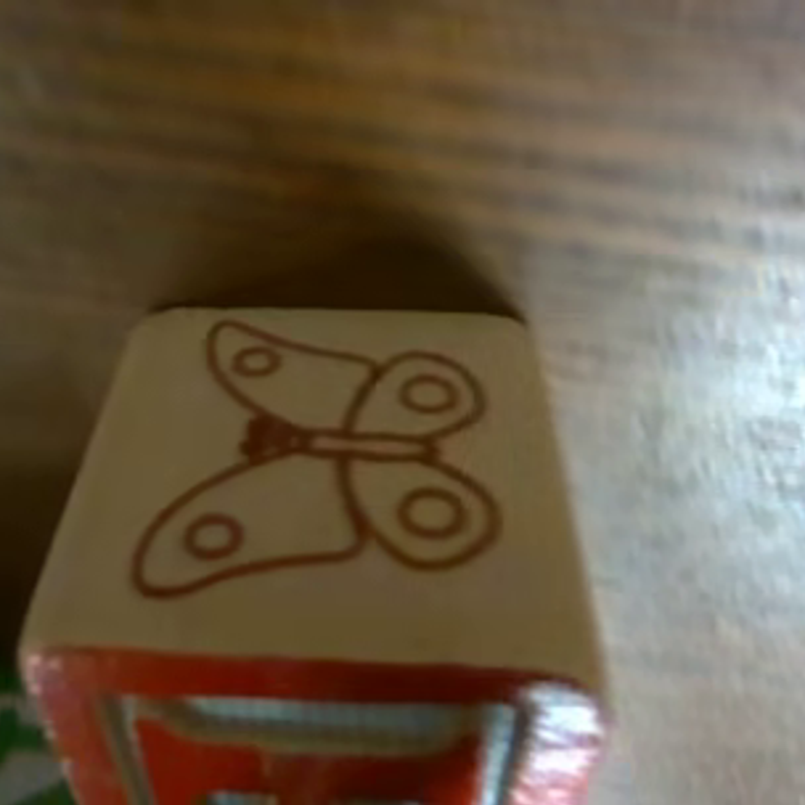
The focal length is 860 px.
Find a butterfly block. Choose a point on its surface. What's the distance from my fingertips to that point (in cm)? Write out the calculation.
Where the fingertips would meet: pixel (281, 789), depth ≈ 9.5 cm
Butterfly block: pixel (311, 665), depth ≈ 4.4 cm
Ahead = object depth − fingertip depth = 4.4 − 9.5 = -5.1 cm
Right of the fingertips ≈ 0.2 cm
Down from the fingertips ≈ -2.5 cm
Total distance = √(ahead² + right² + down²) = √((-5.1)² + 0.2² + (-2.5)²) = 5.7 cm
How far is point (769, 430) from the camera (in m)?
0.067
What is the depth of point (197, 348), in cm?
6.0
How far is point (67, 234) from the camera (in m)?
0.060
